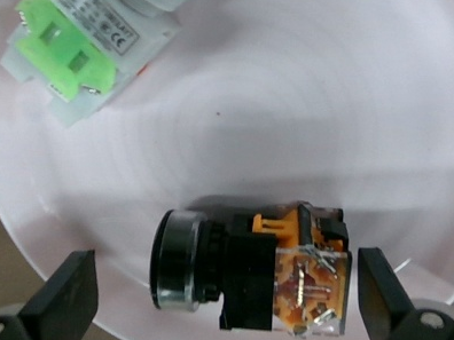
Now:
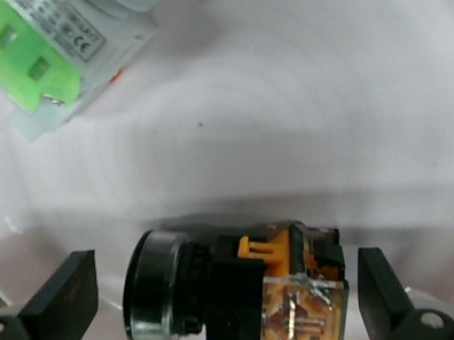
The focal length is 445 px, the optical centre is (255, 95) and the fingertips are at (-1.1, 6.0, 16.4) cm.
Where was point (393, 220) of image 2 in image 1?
[392, 201]
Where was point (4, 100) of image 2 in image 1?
[43, 90]
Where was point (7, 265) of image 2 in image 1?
[41, 242]
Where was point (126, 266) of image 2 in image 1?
[151, 242]
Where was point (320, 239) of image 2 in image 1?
[326, 218]
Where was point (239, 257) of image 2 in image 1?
[253, 232]
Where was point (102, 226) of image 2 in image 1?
[127, 206]
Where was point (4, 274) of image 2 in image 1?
[38, 250]
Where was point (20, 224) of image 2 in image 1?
[52, 205]
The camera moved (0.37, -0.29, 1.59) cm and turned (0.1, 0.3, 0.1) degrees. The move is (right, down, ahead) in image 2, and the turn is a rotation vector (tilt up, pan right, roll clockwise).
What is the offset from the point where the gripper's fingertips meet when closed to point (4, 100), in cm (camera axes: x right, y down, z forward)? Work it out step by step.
In image 1: (43, 90)
Lens distortion: small
With the camera's turn undone = (43, 90) rotated by (-0.1, -0.3, -0.1) degrees = (40, 91)
Parallax in x = 40 - 4 = 36 px
Pixels from centre = 40 - 255 = -215 px
Depth = (focal length * move right - pixels from centre * move ahead) / parallax = (445 * 0.37 - (-215) * 1.59) / 36 = (164.65 - (-341.85)) / 36 = 506.5 / 36 = 14.1 cm
Right of the camera: about -8.1 cm
Down from the camera: about 0.1 cm
From the fingertips = (right, down, depth) - fingertips = (-8.1, 0.1, 14.1) - (-1.1, 6.0, 16.4) = (-7.0, -5.9, -2.3) cm
Would the fingertips close on that exact spot? no
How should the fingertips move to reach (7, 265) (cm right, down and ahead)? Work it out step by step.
In image 1: (41, 242)
Lens distortion: small
With the camera's turn undone = (41, 242) rotated by (-0.1, -0.3, -0.1) degrees = (38, 244)
Parallax in x = 38 - 7 = 31 px
Pixels from centre = 38 - 255 = -217 px
Depth = (focal length * move right - pixels from centre * move ahead) / parallax = (445 * 0.37 - (-217) * 1.59) / 31 = (164.65 - (-345.03)) / 31 = 509.68 / 31 = 16.4 cm
Right of the camera = (x - centre x) * depth / focal length = (7 - 255) * 16.4 / 445 = -9.1 cm
Down from the camera = (y - centre y) * depth / focal length = (265 - 95) * 16.4 / 445 = 6.3 cm
From the fingertips = (right, down, depth) - fingertips = (-9.1, 6.3, 16.4) - (-1.1, 6.0, 16.4) = (-8.0, 0.3, 0.0) cm
Would the fingertips close on that exact spot? no
